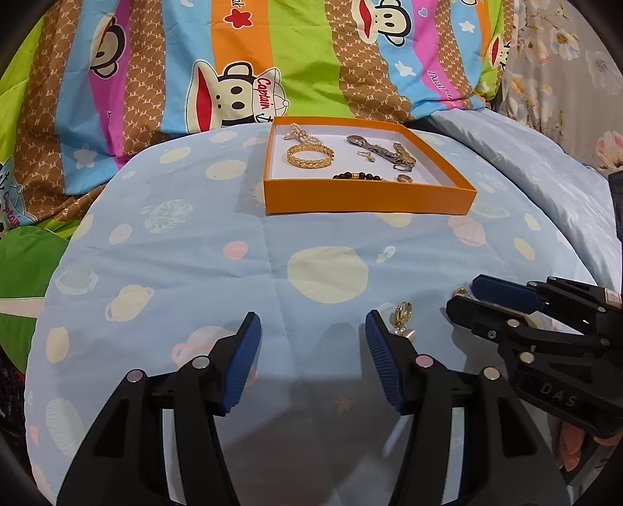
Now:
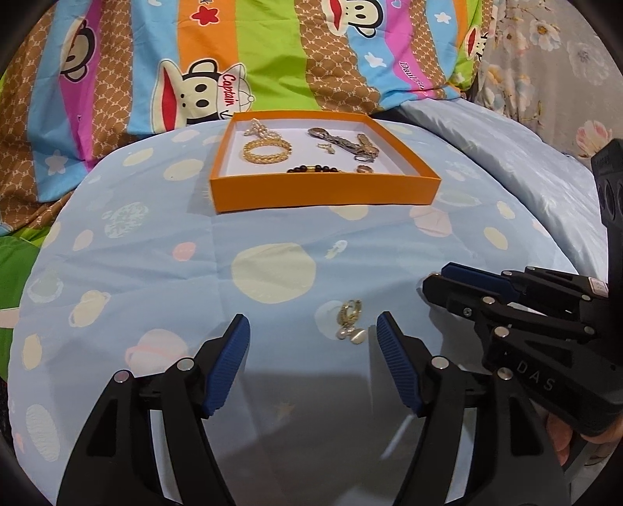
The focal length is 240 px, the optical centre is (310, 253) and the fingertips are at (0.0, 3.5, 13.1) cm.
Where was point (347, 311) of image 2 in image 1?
[401, 312]
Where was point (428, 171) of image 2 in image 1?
[464, 183]
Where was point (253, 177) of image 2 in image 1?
[302, 181]
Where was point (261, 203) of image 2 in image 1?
[309, 207]
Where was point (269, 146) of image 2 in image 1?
[311, 151]
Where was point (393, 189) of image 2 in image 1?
[432, 199]
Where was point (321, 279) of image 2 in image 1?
[373, 282]
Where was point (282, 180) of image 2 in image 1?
[329, 185]
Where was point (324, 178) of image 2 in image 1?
[369, 185]
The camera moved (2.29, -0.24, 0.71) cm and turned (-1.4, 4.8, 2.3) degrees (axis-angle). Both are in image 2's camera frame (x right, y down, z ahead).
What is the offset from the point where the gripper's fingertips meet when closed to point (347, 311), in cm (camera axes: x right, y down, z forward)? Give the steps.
Match in image 1: (401, 312)
Lens distortion: too large to triangulate
Estimated depth ≈ 13.7 cm
Right of the camera = (x − centre x) × depth ÷ focal length = (347 − 310) × 13.7 ÷ 240 = 2.1 cm
Down from the camera = (y − centre y) × depth ÷ focal length = (311 − 253) × 13.7 ÷ 240 = 3.3 cm
From the fingertips = (right, down, depth) − fingertips = (2.1, 3.3, 13.7) − (0.0, 3.5, 13.1) = (2.1, -0.2, 0.6) cm
Between the fingers? maybe
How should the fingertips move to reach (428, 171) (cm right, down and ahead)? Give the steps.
Match in image 1: (464, 183)
Lens distortion: too large to triangulate
Estimated depth ≈ 21.5 cm
Right of the camera ≈ 12.1 cm
Down from the camera ≈ -8.3 cm
From the fingertips = (right, down, depth) − fingertips = (12.1, -8.3, 21.5) − (0.0, 3.5, 13.1) = (12.1, -11.8, 8.4) cm
Between the fingers? no
